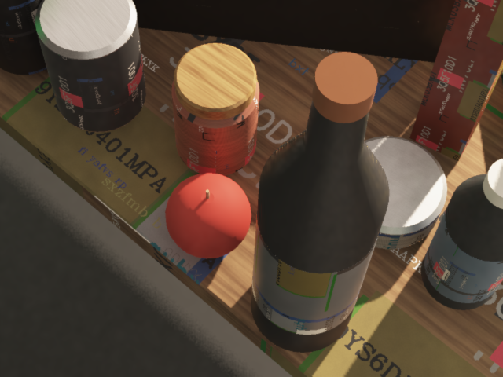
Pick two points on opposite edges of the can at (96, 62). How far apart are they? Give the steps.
Physical size ≈ 7.2 cm
Edge pixels: (47, 69), (141, 57)
Apparent size = √((141 - 47)² + (69 - 57)²) = 95 px
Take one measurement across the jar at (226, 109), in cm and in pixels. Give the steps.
Physical size ≈ 6.2 cm
Edge pixels: (173, 109), (258, 109)
Apparent size = 258 - 173 = 85 px
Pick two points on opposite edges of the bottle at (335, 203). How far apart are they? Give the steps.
Physical size ≈ 7.4 cm
Edge pixels: (258, 197), (387, 207)
Apparent size = √((387 - 258)² + (207 - 197)²) = 129 px
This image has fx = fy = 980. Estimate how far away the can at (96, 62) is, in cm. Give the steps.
Depth = focal length · physical size / apparent size = 980 · 7.2 / 95 = 74.3 cm
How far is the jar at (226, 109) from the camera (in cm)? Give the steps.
Depth = focal length · physical size / apparent size = 980 · 6.2 / 85 = 71.5 cm
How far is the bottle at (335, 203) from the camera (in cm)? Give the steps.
Depth = focal length · physical size / apparent size = 980 · 7.4 / 129 = 56.2 cm
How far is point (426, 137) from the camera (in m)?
0.790
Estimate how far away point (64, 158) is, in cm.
78.6
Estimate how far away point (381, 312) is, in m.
0.732
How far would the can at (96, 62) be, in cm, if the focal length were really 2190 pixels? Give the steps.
Depth = focal length · physical size / apparent size = 2190 · 7.2 / 95 = 166.0 cm
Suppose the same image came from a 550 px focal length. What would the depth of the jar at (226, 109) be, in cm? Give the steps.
Depth = focal length · physical size / apparent size = 550 · 6.2 / 85 = 40.1 cm
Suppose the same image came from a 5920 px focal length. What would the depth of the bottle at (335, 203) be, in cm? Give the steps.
Depth = focal length · physical size / apparent size = 5920 · 7.4 / 129 = 339.6 cm
